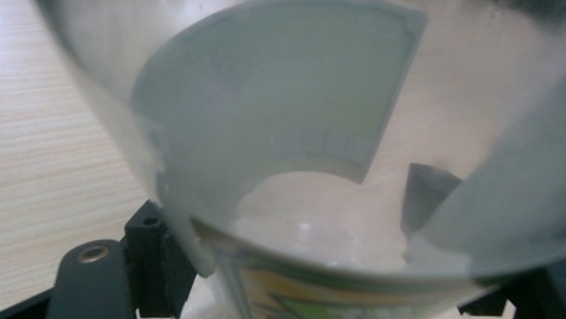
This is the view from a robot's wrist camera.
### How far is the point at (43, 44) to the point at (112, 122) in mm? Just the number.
113

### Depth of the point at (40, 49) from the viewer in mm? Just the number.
248

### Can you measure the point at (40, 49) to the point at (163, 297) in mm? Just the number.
271

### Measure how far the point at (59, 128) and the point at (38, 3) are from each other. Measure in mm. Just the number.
184

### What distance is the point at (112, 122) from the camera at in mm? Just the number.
209

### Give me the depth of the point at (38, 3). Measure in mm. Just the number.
294

